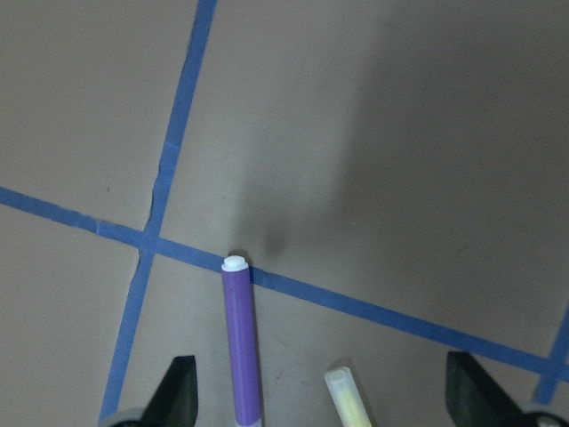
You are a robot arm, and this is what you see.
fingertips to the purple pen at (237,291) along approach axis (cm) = 7
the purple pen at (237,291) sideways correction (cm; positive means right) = -4
